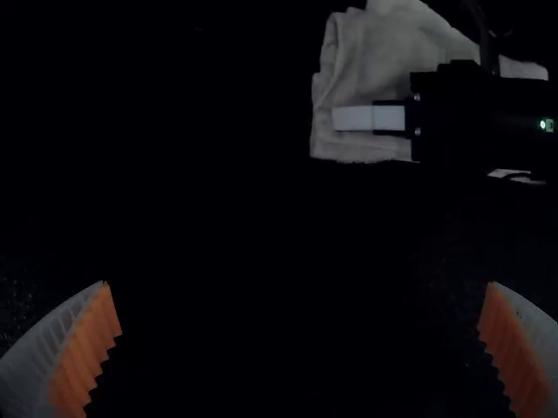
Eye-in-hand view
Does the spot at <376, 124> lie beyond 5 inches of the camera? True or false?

True.

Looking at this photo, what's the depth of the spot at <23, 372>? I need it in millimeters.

Around 83 millimeters.

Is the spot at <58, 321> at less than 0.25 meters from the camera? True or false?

True.

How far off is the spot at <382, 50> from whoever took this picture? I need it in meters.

Around 0.329 meters.

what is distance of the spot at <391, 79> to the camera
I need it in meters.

Around 0.328 meters.

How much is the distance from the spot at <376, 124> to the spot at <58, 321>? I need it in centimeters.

Around 22.1 centimeters.

